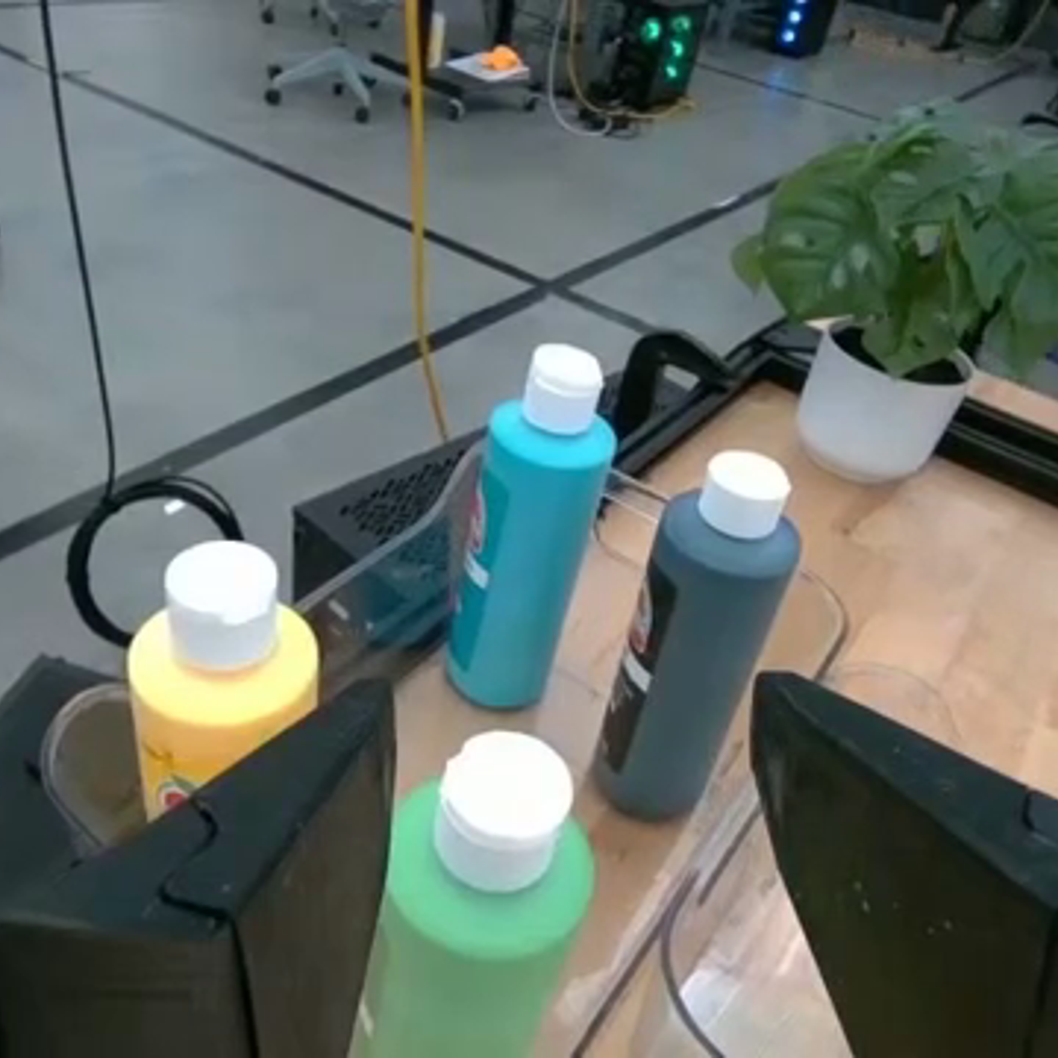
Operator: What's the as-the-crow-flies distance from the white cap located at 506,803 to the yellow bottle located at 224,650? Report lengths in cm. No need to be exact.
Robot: 8 cm
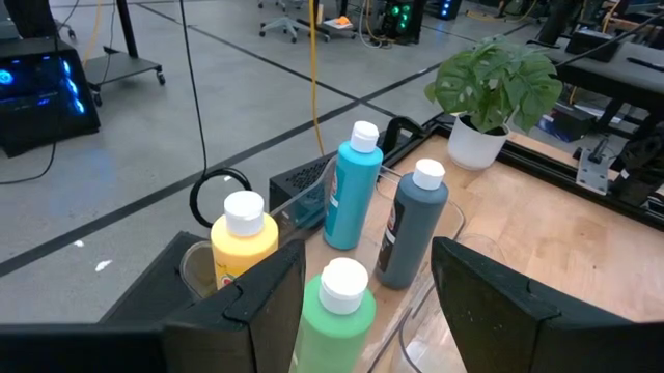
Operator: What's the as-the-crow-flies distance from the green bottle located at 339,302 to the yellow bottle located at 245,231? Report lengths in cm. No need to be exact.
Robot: 9 cm
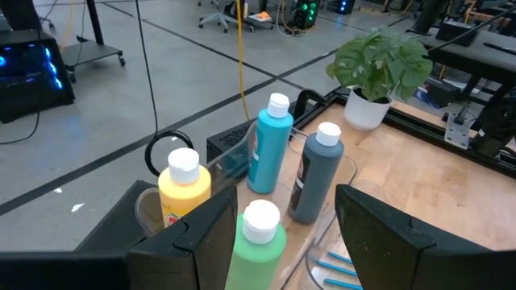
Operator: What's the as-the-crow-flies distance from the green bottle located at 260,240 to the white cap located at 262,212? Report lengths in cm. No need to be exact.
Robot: 2 cm
